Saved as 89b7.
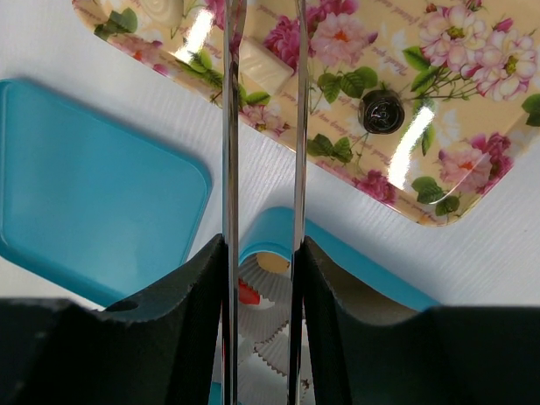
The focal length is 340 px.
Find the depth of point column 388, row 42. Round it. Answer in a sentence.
I'd say 20 centimeters.
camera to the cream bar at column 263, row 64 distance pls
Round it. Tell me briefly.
Somewhere near 21 centimeters.
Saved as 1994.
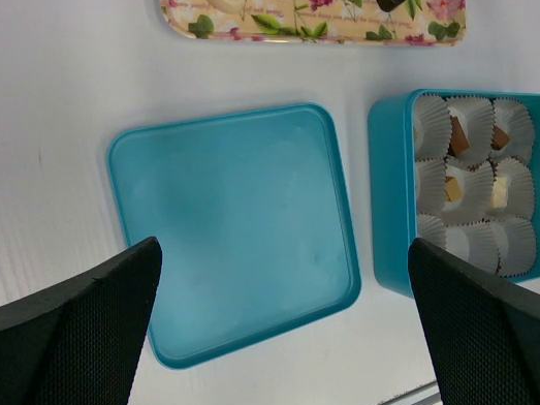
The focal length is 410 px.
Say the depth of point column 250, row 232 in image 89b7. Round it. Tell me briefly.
Looks like 25 centimeters.
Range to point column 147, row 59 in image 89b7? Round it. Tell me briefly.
Maybe 22 centimeters.
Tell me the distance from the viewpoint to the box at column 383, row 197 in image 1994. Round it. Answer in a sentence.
It's roughly 36 centimeters from the lens.
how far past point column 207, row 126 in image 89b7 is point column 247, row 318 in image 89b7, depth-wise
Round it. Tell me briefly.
5 centimeters more distance.
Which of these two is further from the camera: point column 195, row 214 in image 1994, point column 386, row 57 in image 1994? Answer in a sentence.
My answer is point column 386, row 57 in image 1994.
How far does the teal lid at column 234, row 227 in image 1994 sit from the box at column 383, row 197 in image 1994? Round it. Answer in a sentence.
It's about 14 centimeters.
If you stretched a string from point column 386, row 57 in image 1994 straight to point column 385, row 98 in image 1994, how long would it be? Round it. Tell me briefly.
roughly 4 centimeters
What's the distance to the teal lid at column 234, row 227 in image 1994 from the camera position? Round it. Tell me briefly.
Somewhere near 33 centimeters.
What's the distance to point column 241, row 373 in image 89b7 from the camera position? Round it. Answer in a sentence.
It's roughly 33 centimeters from the lens.
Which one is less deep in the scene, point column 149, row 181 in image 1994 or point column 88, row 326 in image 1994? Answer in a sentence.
Point column 88, row 326 in image 1994 is the nearer one.
